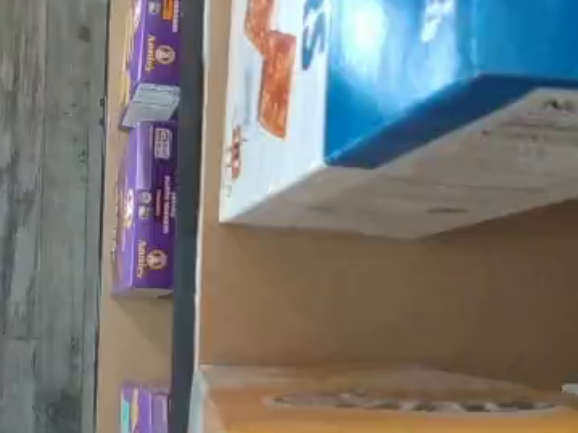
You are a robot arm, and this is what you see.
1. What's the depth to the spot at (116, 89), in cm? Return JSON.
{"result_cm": 99.3}
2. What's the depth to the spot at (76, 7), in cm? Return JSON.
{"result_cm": 107.2}
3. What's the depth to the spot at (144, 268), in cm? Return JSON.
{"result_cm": 78.6}
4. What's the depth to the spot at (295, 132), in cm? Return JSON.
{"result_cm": 24.1}
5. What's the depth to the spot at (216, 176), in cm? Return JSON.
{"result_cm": 34.4}
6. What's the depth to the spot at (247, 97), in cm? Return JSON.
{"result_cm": 30.3}
